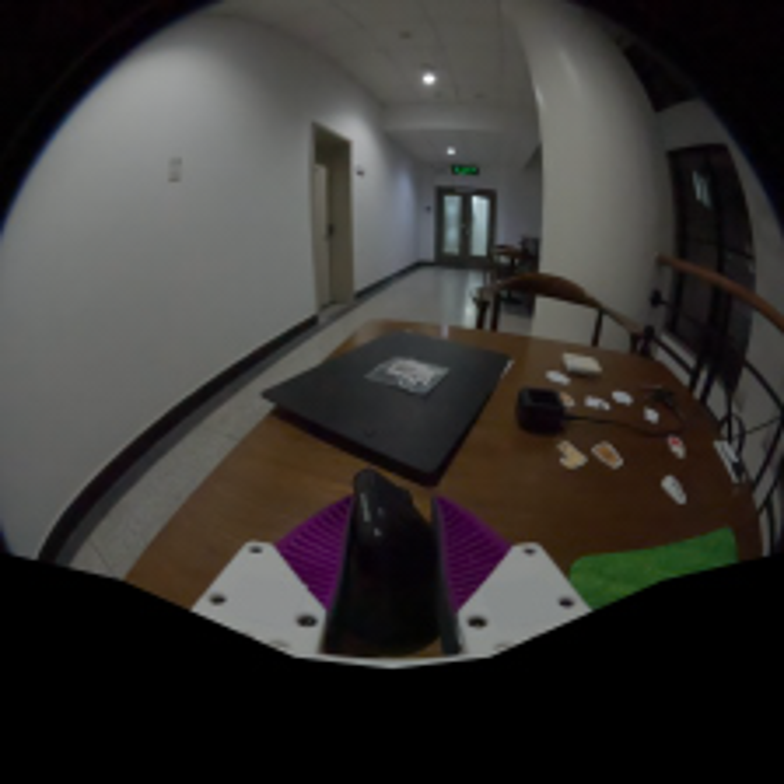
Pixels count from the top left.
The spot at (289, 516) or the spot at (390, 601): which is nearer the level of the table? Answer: The spot at (289, 516)
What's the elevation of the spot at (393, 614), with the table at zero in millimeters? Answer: 63mm
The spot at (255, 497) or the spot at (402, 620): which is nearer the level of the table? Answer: The spot at (255, 497)
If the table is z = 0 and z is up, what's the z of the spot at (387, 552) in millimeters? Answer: 86mm
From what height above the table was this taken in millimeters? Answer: 196mm
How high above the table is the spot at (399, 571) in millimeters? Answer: 77mm
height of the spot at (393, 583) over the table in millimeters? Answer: 75mm
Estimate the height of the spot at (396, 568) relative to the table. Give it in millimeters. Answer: 79mm
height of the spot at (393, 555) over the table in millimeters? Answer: 84mm
